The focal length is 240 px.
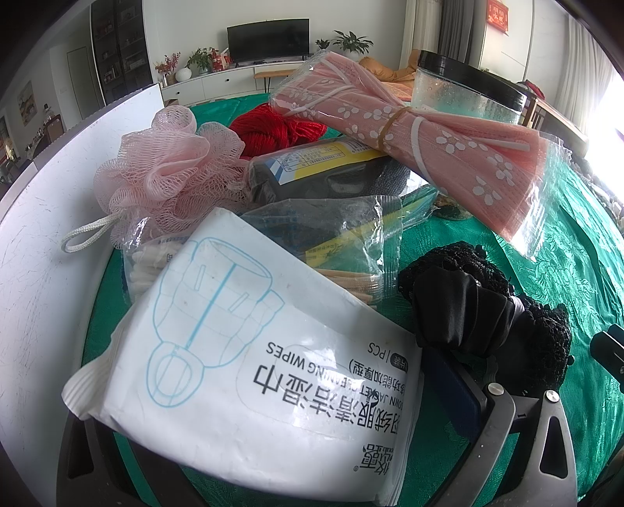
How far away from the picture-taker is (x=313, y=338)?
0.215 ft

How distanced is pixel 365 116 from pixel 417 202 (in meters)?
0.057

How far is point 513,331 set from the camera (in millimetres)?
73

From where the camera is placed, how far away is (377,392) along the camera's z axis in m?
0.069

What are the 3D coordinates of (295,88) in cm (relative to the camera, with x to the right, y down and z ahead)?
(-1.4, -11.6, 12.4)

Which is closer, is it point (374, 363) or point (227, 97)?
point (374, 363)

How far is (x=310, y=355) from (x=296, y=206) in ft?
0.166

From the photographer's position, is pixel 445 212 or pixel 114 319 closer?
pixel 114 319

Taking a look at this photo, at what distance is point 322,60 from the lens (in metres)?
0.118

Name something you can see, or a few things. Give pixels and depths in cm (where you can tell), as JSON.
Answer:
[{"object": "white wipes pack", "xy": [250, 367], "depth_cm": 5.4}, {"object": "white board", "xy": [47, 234]}, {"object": "black lace hair scrunchie", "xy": [488, 312]}, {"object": "pink bath pouf", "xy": [164, 172]}]

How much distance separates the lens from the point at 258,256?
66 mm

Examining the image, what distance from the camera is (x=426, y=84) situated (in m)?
0.101

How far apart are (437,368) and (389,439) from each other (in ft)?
0.105

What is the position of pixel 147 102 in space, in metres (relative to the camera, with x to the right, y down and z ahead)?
(-0.207, -0.202, 0.187)

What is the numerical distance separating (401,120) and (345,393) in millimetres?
105

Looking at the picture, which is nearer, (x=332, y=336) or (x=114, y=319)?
(x=332, y=336)

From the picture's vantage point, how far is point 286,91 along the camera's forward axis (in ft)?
0.417

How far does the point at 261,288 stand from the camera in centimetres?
6.4
